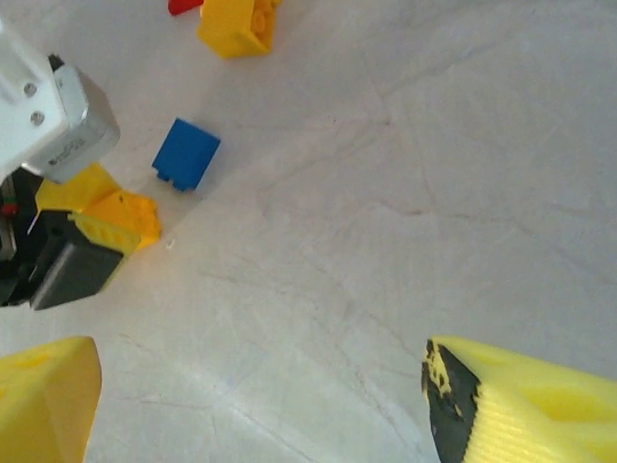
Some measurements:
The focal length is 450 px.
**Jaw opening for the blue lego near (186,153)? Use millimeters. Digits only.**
35

